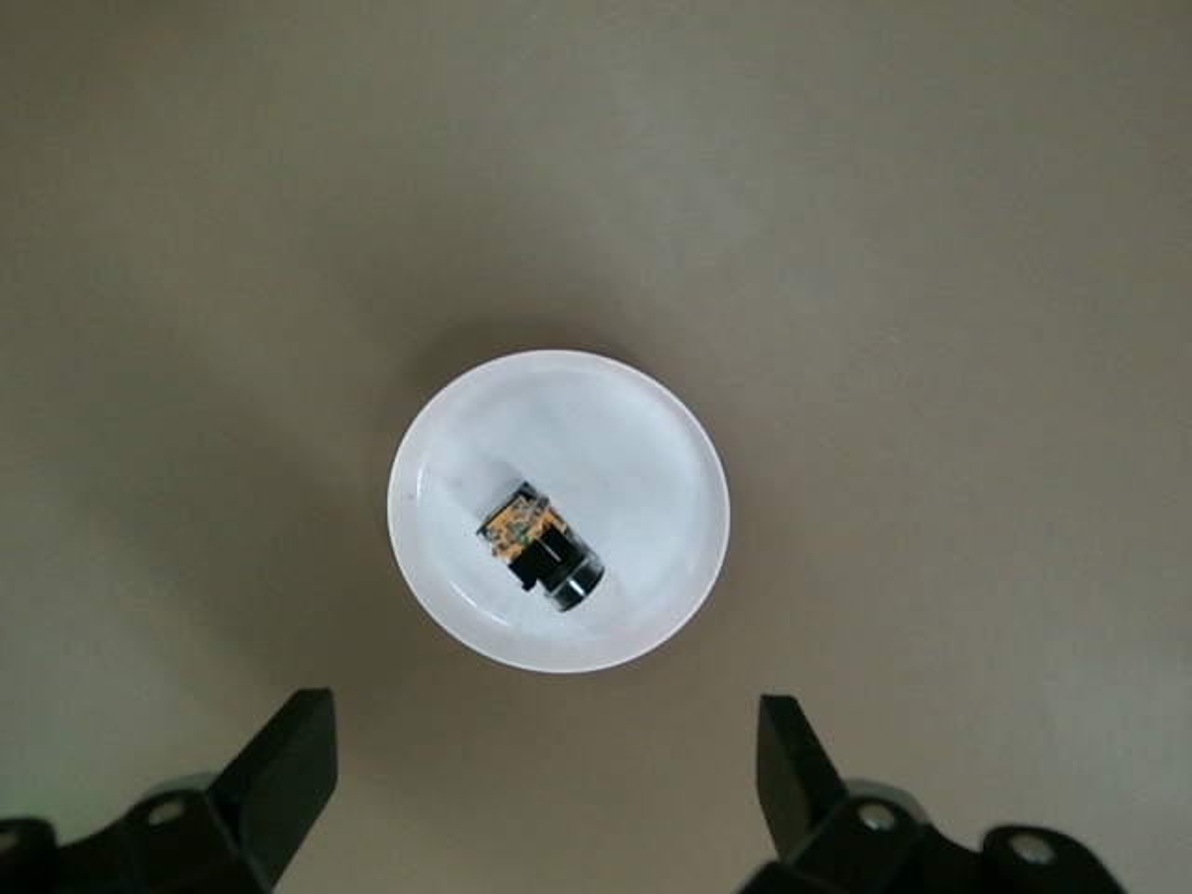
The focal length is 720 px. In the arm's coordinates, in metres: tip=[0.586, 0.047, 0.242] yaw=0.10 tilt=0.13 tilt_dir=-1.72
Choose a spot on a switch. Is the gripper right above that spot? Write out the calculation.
Switch: pixel (546, 542)
Spot straight below the gripper: (590, 456)
Offset right in the image ~ -0.023 m
Offset up in the image ~ -0.041 m
Image right, in the arm's axes = (cos(yaw), sin(yaw)) = (cos(0.10), sin(0.10)) = (0.995, 0.100)
Image up, in the arm's axes = (-sin(yaw), cos(yaw)) = (-0.100, 0.995)
Move = offset right * image right + offset up * image up = -0.023 * (0.995, 0.100) + (-0.041) * (-0.100, 0.995) = (-0.019, -0.043) m
New position = tip + move = (0.586, 0.047) + (-0.019, -0.043) = (0.567, 0.004) m
Length of the move = sqrt((-0.019)**2 + (-0.043)**2) = 0.047 m
Lined up (within 0.02 m)? 0.047 >= 0.02, so no
